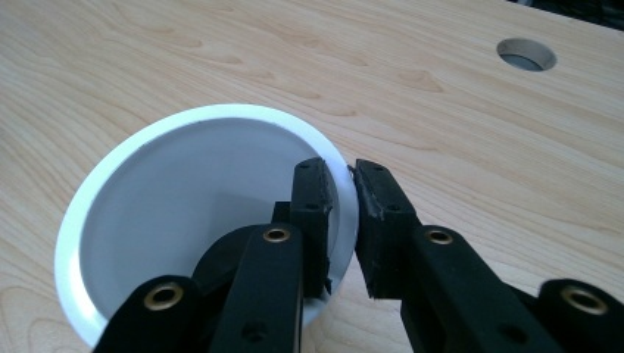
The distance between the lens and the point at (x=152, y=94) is 0.260 m.
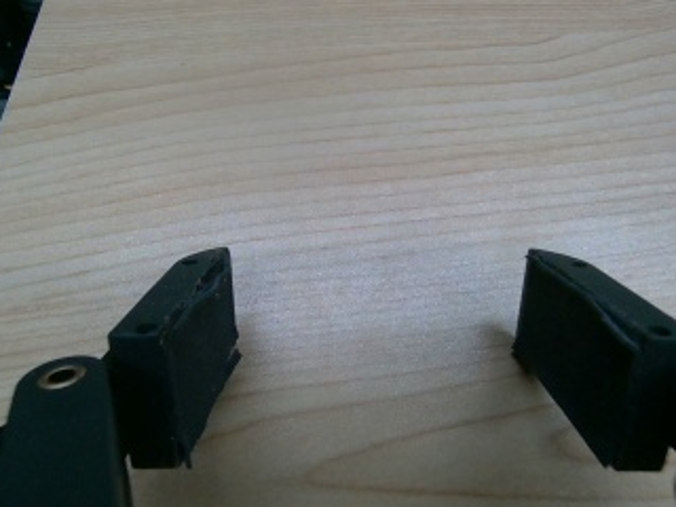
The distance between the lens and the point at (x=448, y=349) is 0.107 m.
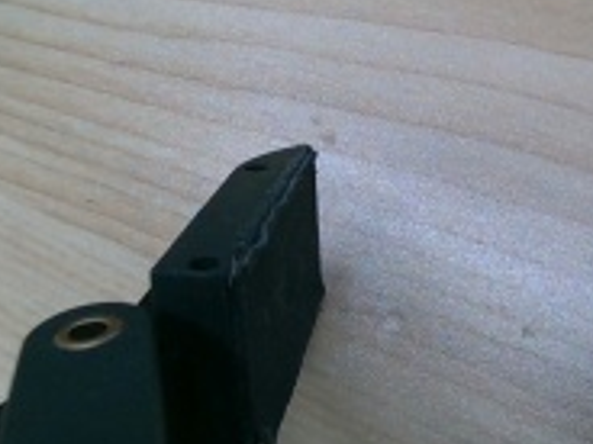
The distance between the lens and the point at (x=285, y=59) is 0.128 m.
